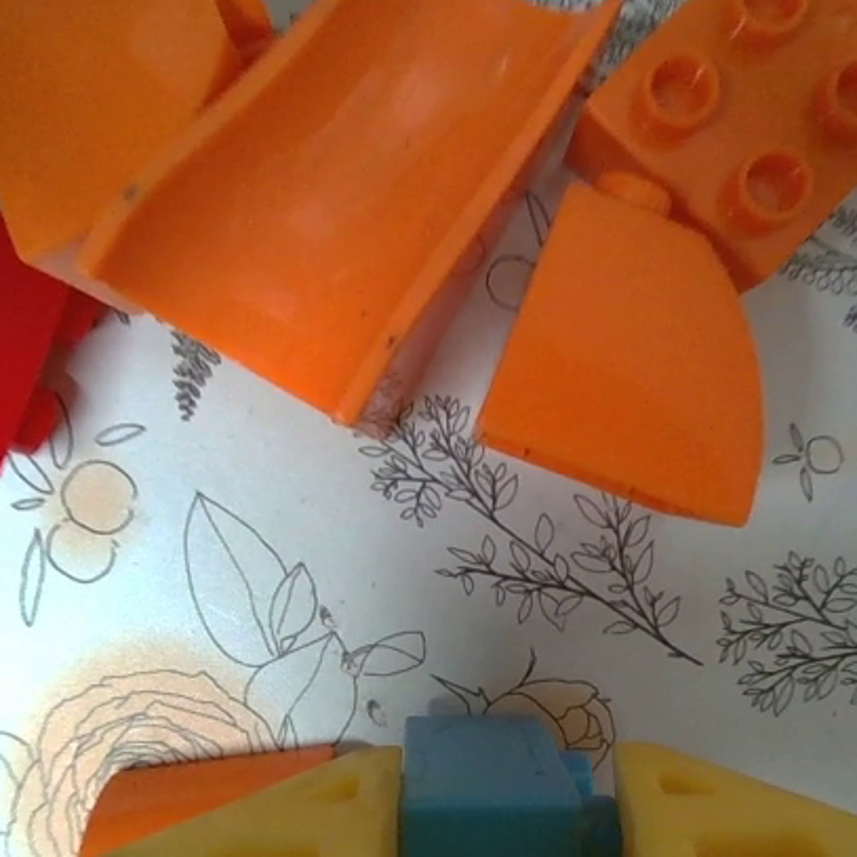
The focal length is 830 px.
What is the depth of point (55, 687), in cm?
11.6
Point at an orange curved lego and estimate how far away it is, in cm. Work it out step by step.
Pixel: (302, 230)
Opposite edges: (244, 75), (489, 216)
Size in the image = sqrt((489 - 244)^2 + (216 - 75)^2) = 283 px
Real size: about 3.1 cm
Depth = focal length * real size / size in the image = 830 * 3.1 / 283 = 9.1 cm
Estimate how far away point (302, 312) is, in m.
0.089
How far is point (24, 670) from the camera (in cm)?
11.6
